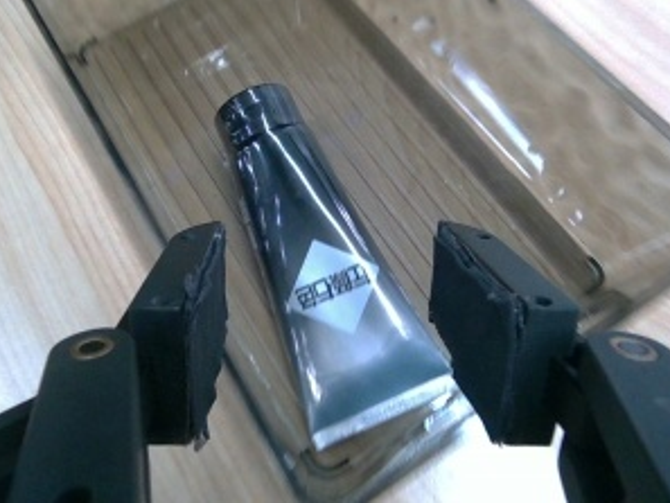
Edge to edge, the white diamond-shaped label at x=332, y=287 spans 1.1 inches.
